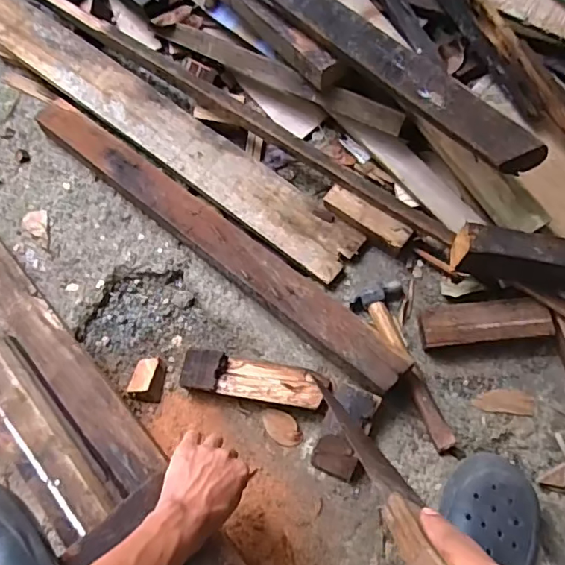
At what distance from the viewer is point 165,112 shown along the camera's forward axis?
3.010 ft

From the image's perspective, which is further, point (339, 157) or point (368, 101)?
point (339, 157)

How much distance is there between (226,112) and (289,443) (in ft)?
1.76

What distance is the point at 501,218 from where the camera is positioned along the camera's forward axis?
0.77 meters

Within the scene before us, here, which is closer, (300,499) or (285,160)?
(300,499)

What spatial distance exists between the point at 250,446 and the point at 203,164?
451mm

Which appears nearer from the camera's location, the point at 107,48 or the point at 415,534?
the point at 415,534

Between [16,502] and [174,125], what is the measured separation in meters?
0.61

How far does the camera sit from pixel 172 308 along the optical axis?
0.85 meters

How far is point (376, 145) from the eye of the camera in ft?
2.76

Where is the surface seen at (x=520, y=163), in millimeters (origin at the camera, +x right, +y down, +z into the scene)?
(302, -151, 687)

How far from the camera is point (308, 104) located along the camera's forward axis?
91.6 cm

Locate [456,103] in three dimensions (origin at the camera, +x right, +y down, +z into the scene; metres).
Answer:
(0.229, -0.235, 0.714)

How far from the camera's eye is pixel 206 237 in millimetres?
805

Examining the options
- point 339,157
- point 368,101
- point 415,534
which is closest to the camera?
point 415,534

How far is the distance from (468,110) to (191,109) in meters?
0.49

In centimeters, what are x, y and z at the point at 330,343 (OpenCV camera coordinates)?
(6.5, 8.2, 73.1)

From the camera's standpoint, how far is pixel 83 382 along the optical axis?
2.462ft

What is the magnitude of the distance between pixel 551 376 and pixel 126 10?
39.43 inches

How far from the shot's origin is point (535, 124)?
2.695 feet

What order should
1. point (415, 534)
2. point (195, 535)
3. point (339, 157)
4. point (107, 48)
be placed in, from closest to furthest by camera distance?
point (415, 534), point (195, 535), point (339, 157), point (107, 48)

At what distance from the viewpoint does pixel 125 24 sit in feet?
3.47

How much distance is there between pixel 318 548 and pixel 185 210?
1.686ft
